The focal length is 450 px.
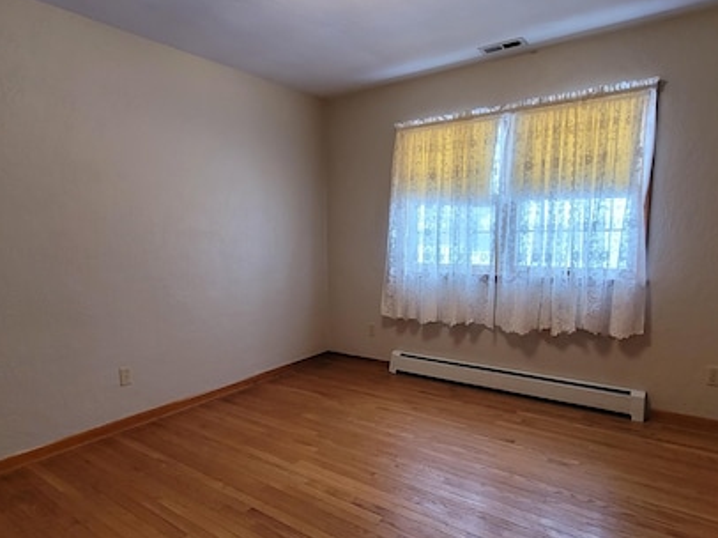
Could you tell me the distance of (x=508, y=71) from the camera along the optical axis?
3310mm

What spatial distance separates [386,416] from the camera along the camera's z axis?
291 cm

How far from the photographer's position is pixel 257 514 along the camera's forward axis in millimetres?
1843

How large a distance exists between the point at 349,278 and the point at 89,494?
2745 mm

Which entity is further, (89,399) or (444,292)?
(444,292)

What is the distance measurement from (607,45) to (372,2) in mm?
1554

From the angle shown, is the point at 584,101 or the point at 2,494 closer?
the point at 2,494

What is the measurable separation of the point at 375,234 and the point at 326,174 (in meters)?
0.79

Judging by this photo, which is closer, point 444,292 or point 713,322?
point 713,322

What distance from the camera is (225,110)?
11.0ft

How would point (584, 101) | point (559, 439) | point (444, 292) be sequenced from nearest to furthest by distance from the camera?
1. point (559, 439)
2. point (584, 101)
3. point (444, 292)

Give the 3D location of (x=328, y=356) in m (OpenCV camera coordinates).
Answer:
(-0.32, 0.89, 4.36)

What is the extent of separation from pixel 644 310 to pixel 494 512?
1.72 m

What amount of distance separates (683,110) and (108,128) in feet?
11.1

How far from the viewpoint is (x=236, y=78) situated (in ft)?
11.3

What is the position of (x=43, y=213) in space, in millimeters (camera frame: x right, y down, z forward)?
(-1710, -289, 2393)

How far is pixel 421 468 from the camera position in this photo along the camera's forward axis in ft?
7.36

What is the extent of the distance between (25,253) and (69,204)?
36 cm

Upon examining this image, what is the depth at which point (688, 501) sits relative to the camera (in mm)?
1952

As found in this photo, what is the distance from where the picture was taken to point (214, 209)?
10.8ft

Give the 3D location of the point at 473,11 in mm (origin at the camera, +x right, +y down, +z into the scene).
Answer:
(622, -1400, 2608)

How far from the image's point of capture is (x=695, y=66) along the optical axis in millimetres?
2704

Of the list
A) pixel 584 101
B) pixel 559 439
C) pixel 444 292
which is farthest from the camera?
pixel 444 292
